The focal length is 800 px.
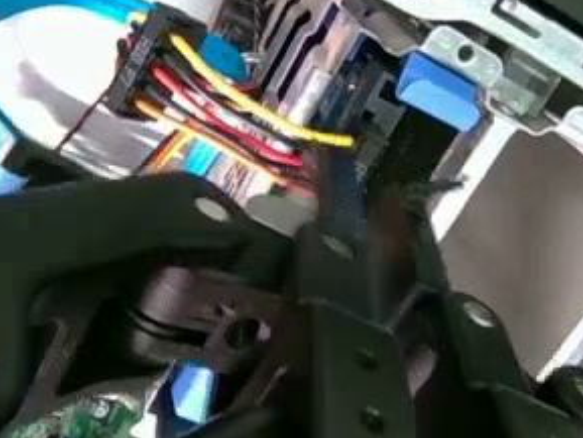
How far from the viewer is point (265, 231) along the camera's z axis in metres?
0.116

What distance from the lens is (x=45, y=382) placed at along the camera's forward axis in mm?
93

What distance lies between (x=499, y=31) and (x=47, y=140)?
0.221 metres

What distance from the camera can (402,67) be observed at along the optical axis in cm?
16.5

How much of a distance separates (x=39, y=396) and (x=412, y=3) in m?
0.095

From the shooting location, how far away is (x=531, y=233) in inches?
10.03

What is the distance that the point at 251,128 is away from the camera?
165mm

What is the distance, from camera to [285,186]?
6.51 inches

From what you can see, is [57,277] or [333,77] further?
[333,77]

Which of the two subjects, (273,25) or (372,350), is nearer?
(372,350)

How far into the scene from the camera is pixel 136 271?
9.7 centimetres

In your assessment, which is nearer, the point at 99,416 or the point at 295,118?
the point at 295,118

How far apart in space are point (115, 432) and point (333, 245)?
27.5 centimetres

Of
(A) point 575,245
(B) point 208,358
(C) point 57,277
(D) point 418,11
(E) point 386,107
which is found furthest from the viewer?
(A) point 575,245

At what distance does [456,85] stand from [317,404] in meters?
0.097

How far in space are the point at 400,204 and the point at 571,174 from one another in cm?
11.6

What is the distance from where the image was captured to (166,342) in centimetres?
10.7

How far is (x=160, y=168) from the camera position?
0.258 m

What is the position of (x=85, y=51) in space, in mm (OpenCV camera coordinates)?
(-79, -64, 310)

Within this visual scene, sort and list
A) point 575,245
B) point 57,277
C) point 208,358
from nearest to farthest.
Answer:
point 57,277
point 208,358
point 575,245

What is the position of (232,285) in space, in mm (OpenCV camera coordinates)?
(-8, 9, 106)

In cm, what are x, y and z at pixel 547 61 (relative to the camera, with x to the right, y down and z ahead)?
(4.9, -3.0, 15.2)

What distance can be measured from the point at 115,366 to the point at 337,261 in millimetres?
34
